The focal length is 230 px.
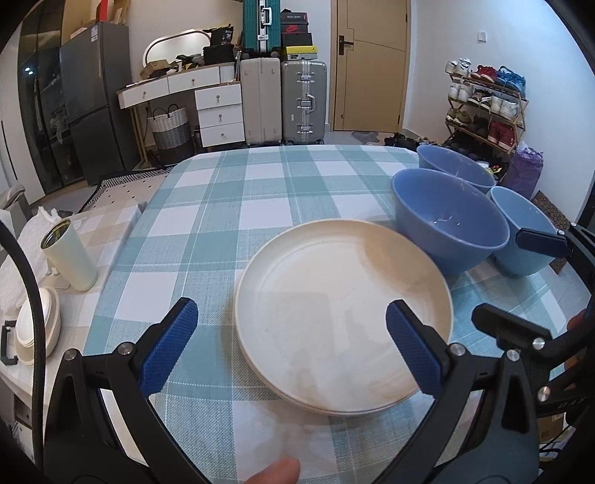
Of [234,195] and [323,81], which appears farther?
[323,81]

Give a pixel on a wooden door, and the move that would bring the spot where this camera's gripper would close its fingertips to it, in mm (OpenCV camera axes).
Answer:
(372, 63), offset (1100, -2261, 2135)

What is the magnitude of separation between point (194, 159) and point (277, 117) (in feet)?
5.615

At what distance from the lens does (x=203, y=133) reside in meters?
2.053

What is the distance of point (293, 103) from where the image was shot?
1.998m

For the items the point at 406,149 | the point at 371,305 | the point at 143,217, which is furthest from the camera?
the point at 406,149

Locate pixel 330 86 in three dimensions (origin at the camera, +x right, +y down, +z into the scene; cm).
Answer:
(52.2, -187.7, 249.7)

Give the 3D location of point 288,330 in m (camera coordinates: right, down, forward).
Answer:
(-0.002, 0.109, 0.231)

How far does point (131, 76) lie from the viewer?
1737 mm

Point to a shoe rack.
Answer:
(487, 104)

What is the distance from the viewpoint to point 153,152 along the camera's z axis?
2.237 m

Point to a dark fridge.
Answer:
(93,97)

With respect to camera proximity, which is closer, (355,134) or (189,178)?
(189,178)

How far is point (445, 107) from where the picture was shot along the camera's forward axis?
6.438ft

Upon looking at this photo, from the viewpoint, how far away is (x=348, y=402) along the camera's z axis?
160 mm

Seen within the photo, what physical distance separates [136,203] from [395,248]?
79.2 cm

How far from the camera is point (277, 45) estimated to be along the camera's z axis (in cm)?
166.1

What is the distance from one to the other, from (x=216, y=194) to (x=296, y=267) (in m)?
0.281

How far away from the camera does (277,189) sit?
48.9cm

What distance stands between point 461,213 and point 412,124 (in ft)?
10.489

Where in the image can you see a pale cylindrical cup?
(71, 255)

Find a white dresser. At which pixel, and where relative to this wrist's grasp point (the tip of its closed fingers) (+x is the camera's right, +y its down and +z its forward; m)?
(208, 101), offset (-0.787, -1.287, 1.698)
